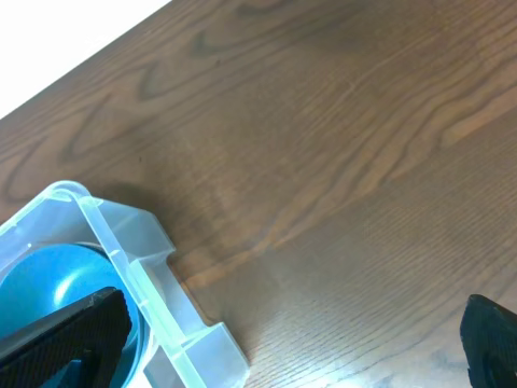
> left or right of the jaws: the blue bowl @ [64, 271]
left
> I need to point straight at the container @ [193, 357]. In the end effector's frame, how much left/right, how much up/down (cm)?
8.7 centimeters left and 19.2 centimeters down
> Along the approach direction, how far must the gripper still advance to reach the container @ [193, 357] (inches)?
5.9 inches
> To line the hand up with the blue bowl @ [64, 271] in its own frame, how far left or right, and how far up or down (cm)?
25.7 centimeters left and 17.2 centimeters down
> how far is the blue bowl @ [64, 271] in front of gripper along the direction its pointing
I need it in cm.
24.6 centimeters
